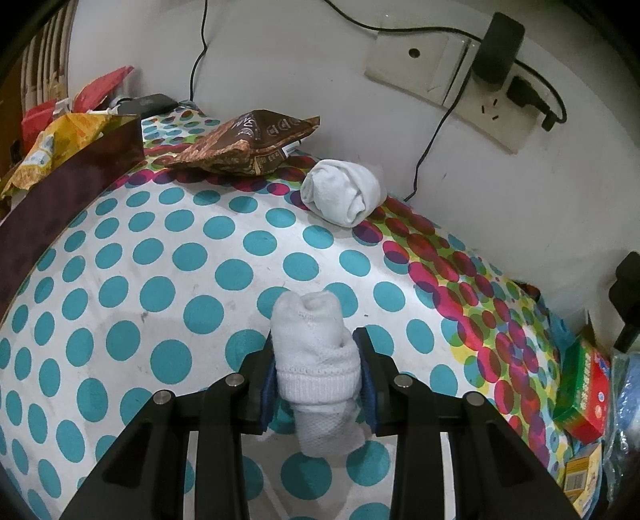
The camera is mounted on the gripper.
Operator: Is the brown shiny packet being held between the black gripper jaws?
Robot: No, the brown packet is lying on the dotted cloth near the wall.
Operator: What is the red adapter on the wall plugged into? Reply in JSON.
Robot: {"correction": "the adapter is black, not red", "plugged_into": "a white wall socket panel"}
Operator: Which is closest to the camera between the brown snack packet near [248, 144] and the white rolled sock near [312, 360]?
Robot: white rolled sock
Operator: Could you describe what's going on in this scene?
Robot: A black gripper is positioned around a rolled white fabric item above a white cloth covered in colourful dots. Another white roll and a brown packet lie further back near the wall, with more colourful packages at the sides. Black cables and a plugged-in adapter can be seen at the wall sockets.
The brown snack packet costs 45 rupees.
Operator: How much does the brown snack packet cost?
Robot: 45 rupees
